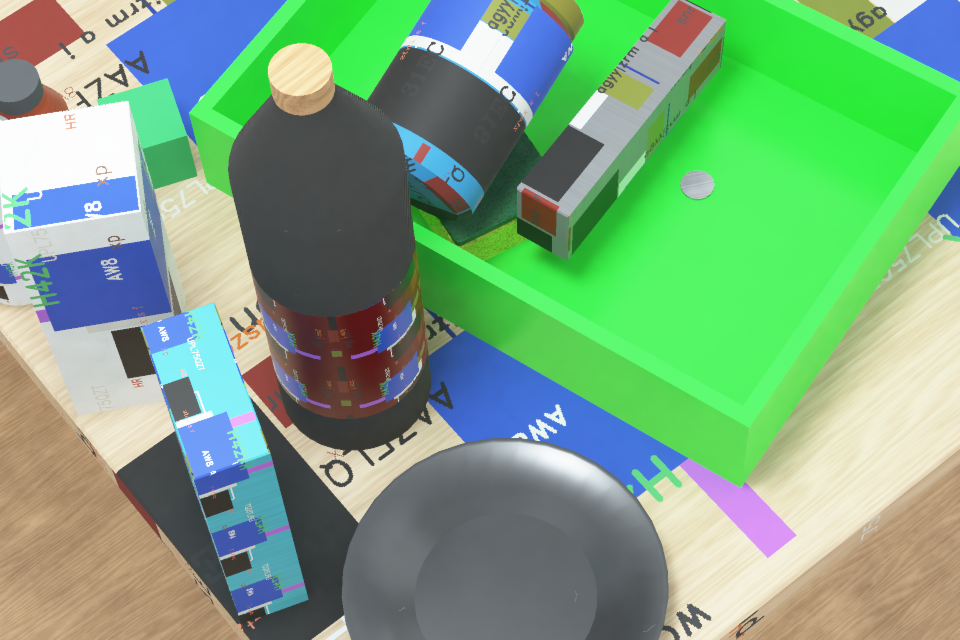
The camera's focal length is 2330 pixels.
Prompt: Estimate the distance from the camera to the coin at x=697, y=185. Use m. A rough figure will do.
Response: 1.4m

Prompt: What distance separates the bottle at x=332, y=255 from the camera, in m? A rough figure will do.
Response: 1.1m

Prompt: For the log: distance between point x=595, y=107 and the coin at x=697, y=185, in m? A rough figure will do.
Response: 0.1m

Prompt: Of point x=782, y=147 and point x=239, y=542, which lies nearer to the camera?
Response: point x=239, y=542

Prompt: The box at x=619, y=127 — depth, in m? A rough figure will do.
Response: 1.3m

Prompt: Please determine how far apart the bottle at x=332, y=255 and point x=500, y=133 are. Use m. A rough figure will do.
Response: 0.2m

